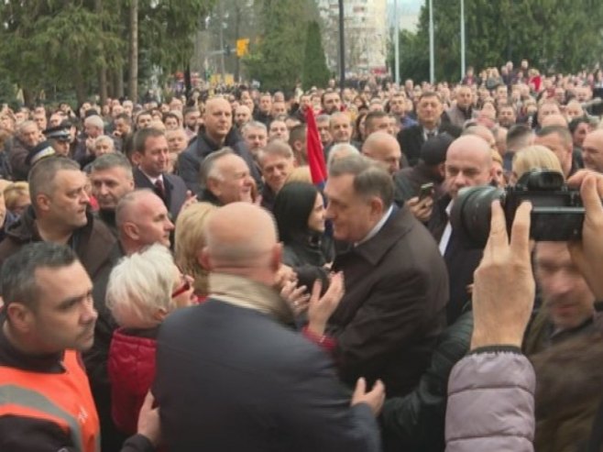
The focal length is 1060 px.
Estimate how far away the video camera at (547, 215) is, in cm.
246.7
